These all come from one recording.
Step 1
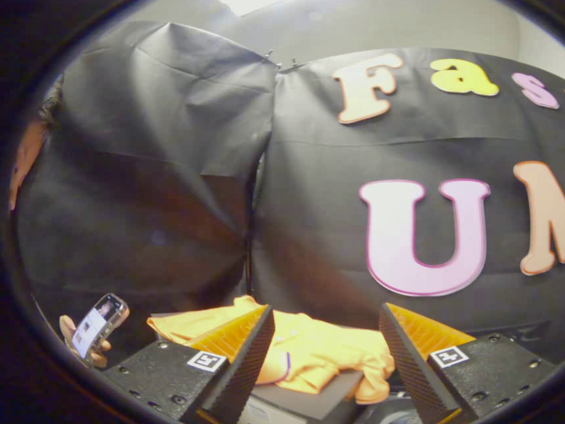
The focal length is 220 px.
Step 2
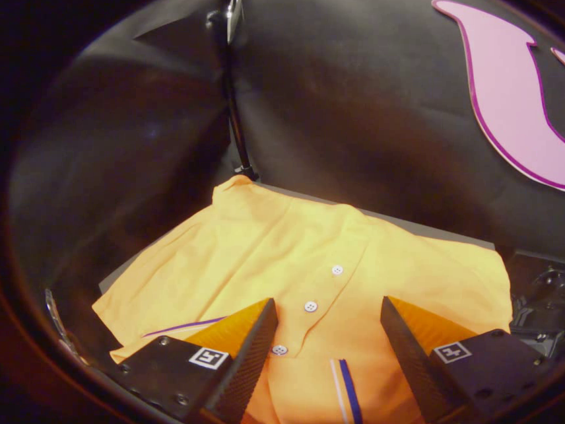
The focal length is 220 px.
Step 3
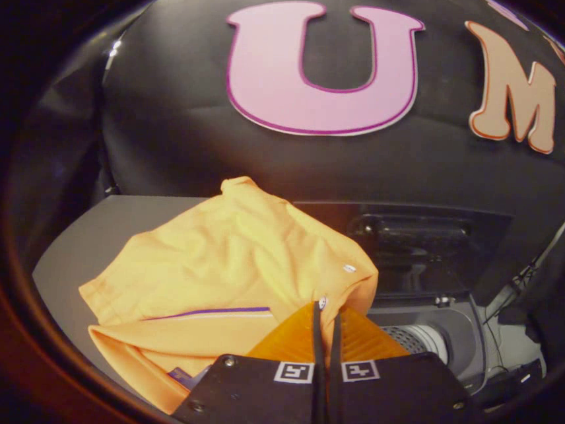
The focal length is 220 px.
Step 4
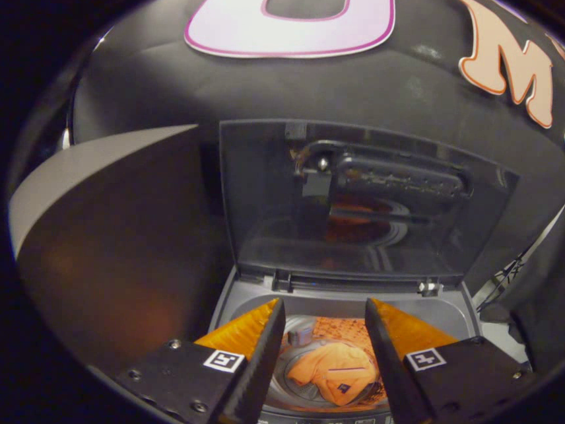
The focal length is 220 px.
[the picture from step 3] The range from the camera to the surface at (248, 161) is 52.6 centimetres.
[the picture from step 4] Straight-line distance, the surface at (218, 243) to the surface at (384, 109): 30.2 centimetres.
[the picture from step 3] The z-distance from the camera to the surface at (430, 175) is 42.9 centimetres.
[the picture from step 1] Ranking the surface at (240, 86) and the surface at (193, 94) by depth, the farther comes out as the surface at (240, 86).
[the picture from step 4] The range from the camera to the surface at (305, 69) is 19.4 centimetres.
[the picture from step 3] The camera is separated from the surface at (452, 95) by 30.0 centimetres.
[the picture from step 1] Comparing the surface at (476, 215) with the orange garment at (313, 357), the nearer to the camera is the orange garment at (313, 357).
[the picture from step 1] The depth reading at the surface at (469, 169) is 31.7 centimetres.
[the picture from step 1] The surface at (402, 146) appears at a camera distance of 41.4 centimetres.
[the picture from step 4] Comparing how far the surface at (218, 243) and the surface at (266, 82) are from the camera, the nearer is the surface at (266, 82).
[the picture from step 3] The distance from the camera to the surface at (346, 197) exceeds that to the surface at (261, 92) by 11.2 centimetres.
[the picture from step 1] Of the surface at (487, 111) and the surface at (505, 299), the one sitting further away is the surface at (487, 111).
